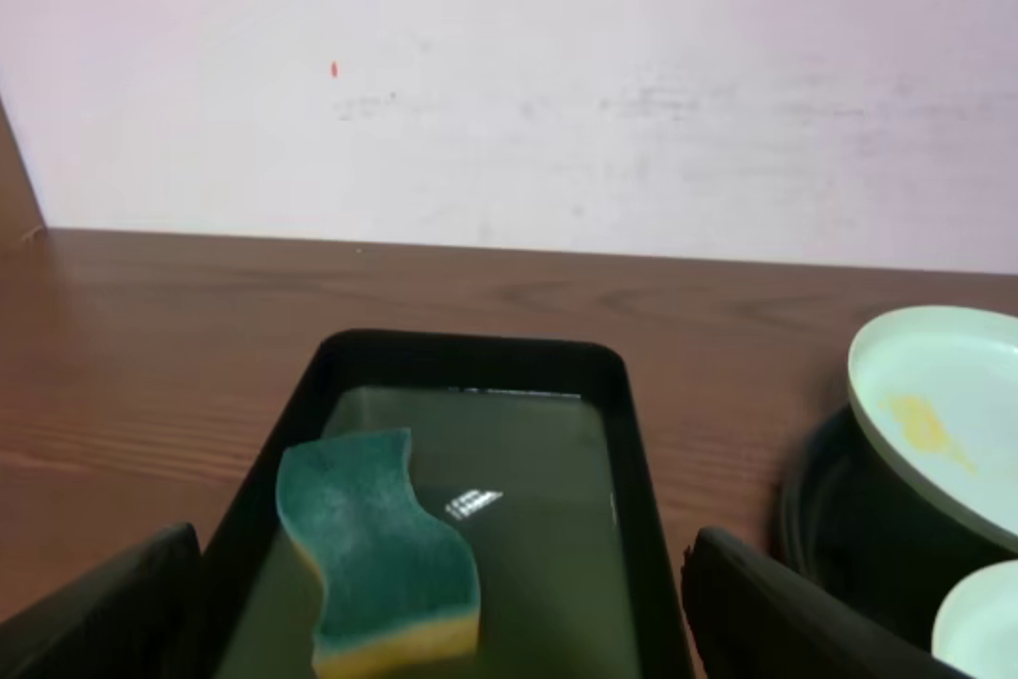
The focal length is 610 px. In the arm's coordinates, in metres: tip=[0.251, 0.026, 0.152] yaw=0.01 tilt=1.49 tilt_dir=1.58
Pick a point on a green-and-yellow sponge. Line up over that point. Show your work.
Green-and-yellow sponge: at (376, 555)
Going straight down, the gripper lands: below the image
Error right in the image ≈ -0.028 m
Error up in the image ≈ 0.109 m
Image right, in the arm's axes = (cos(yaw), sin(yaw)) = (cos(0.01), sin(0.01)) = (1.000, 0.010)
Image up, in the arm's axes = (-sin(yaw), cos(yaw)) = (-0.010, 1.000)
Move = error right × image right + error up × image up = -0.028 × (1.000, 0.010) + 0.109 × (-0.010, 1.000) = (-0.029, 0.109) m
New position = tip + move = (0.251, 0.026) + (-0.029, 0.109) = (0.222, 0.135) m
Length of the move = √((-0.029)² + 0.109²) = 0.113 m
Lined up before the move (within 0.02 m)? 0.113 ≥ 0.02, so no
